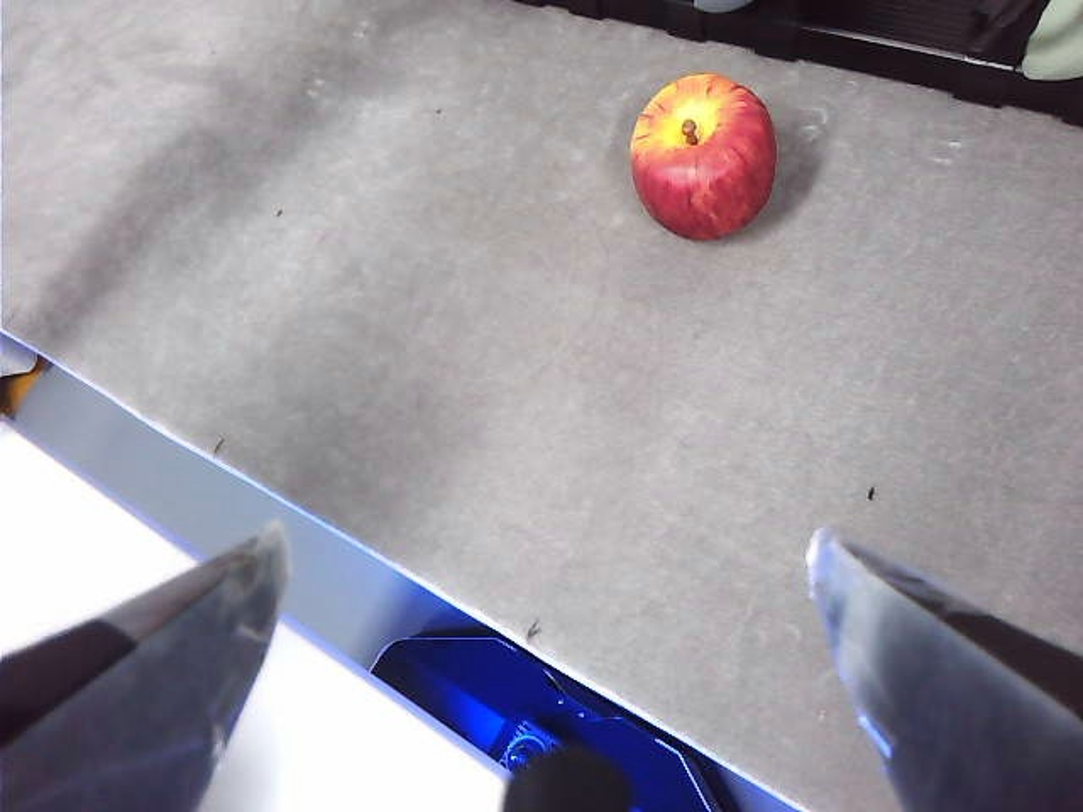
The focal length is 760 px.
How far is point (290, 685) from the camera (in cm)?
37.7
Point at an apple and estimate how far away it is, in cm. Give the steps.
Position in the image: (703, 156)
Opposite edges: (703, 73), (703, 241)
Size in the image = 241 - 73 = 168 px
Physical size: about 7.7 cm
Distance from the camera = focal length * physical size / size in the image = 760 * 7.7 / 168 = 34.8 cm
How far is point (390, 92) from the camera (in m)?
0.507
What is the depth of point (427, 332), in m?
0.429
